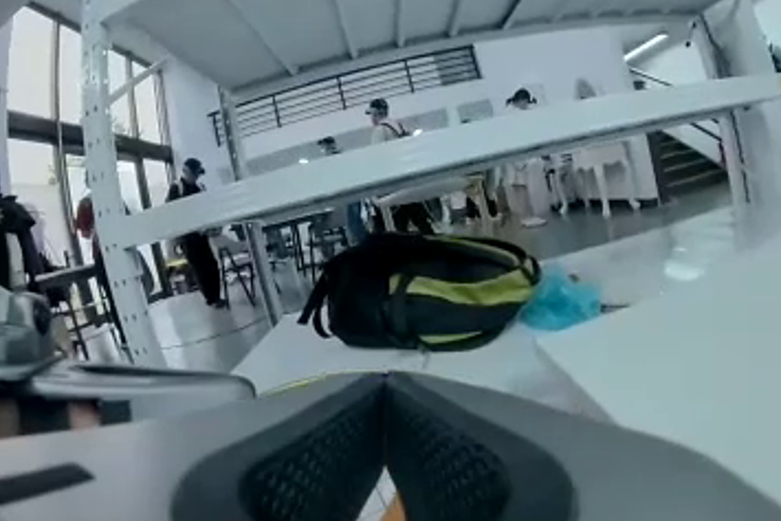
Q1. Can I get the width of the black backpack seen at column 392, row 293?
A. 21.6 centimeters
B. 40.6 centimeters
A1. A. 21.6 centimeters

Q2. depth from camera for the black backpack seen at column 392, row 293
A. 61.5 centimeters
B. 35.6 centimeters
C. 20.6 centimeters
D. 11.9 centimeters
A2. A. 61.5 centimeters

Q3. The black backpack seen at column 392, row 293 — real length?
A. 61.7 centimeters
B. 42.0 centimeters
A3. B. 42.0 centimeters

